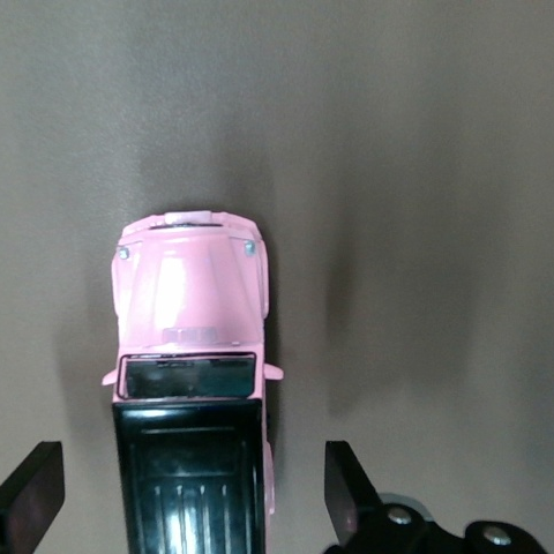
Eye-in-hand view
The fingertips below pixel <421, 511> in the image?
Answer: no
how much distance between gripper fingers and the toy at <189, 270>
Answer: 74 mm
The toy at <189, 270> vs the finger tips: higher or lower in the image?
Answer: higher
